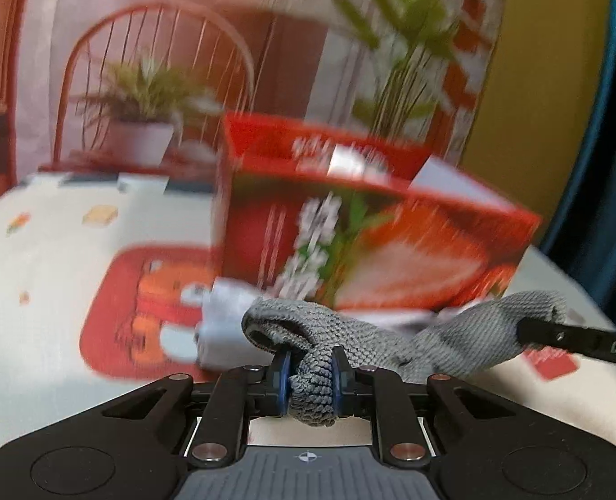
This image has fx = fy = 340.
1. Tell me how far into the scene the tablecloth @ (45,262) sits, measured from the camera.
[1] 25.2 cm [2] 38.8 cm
1
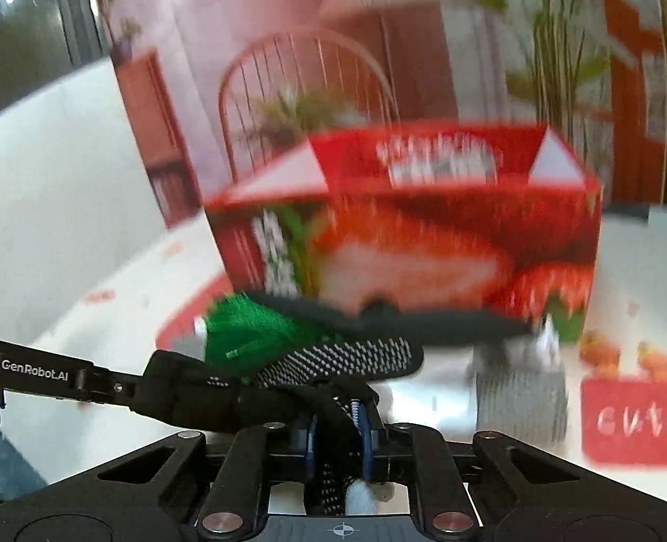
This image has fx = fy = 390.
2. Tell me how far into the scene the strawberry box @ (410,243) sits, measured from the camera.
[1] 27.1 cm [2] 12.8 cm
1
